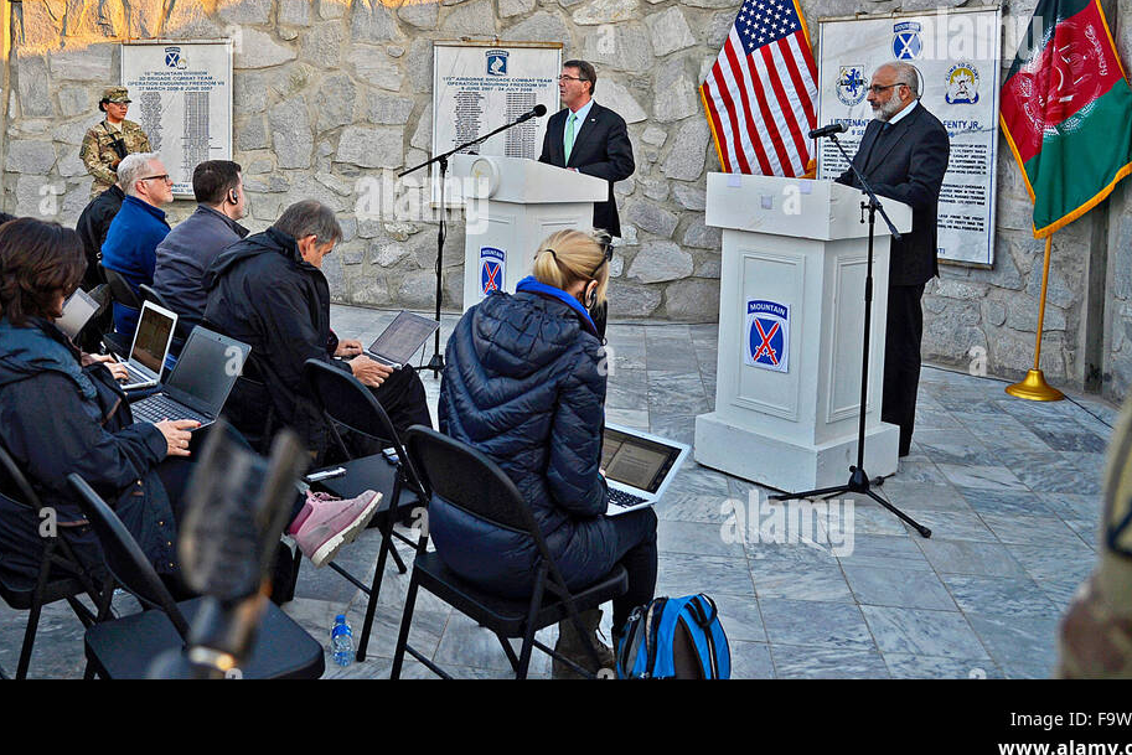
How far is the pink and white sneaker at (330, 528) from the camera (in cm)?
318.2
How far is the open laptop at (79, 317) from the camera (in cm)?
371.1
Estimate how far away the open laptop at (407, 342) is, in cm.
448.4
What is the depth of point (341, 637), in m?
3.293
